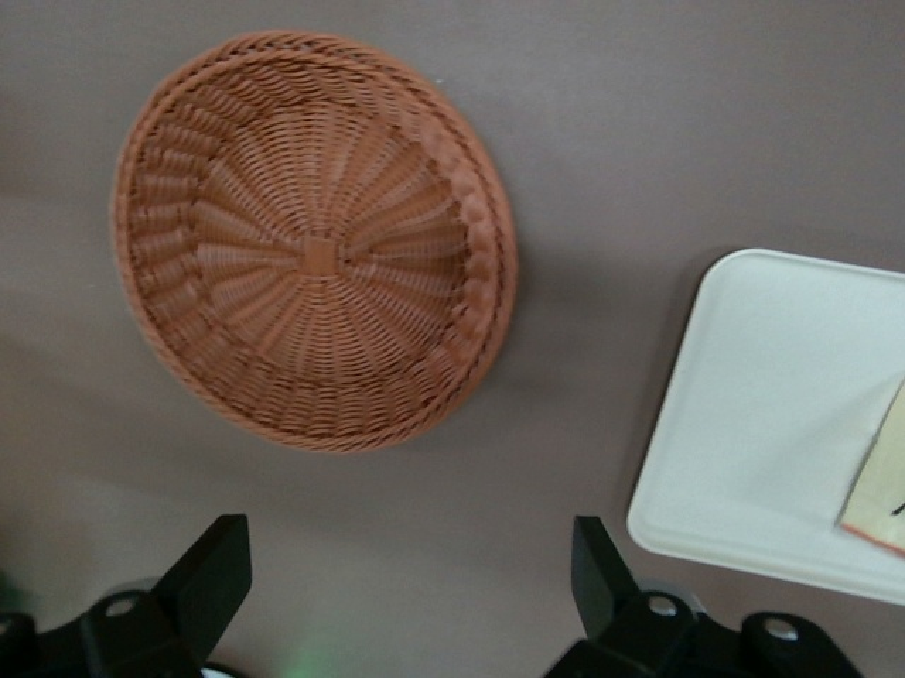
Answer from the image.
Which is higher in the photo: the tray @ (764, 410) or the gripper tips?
the tray @ (764, 410)
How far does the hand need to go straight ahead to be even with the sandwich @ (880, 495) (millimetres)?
approximately 255mm
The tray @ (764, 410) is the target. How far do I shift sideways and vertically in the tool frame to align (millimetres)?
254mm right; 41mm down
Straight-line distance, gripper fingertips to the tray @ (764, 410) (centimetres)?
approximately 36.3cm
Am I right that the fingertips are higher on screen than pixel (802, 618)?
yes
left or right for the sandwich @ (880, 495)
right
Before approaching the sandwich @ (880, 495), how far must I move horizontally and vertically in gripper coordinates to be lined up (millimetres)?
352mm right; 110mm down
